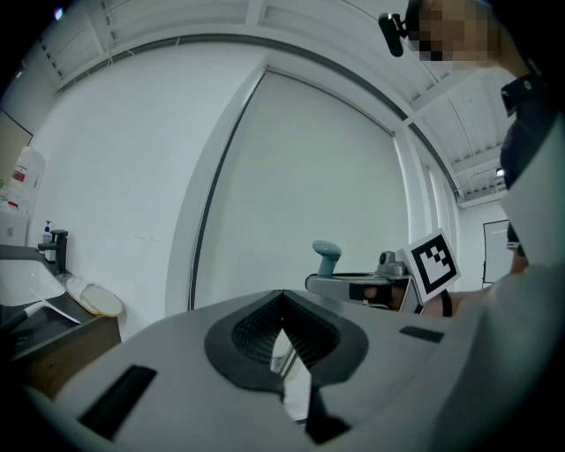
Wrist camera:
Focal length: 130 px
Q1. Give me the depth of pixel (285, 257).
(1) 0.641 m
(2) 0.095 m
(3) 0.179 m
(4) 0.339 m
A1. (1) 0.641 m

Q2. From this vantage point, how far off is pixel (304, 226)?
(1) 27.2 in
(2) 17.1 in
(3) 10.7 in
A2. (1) 27.2 in

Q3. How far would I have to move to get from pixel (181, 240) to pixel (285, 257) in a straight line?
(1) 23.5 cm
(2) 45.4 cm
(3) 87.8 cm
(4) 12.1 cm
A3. (2) 45.4 cm

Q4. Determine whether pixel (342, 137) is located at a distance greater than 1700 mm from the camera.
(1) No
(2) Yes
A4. (1) No

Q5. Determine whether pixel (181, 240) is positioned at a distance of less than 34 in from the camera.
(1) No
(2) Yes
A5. (2) Yes

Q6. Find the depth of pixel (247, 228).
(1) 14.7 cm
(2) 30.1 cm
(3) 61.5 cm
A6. (3) 61.5 cm

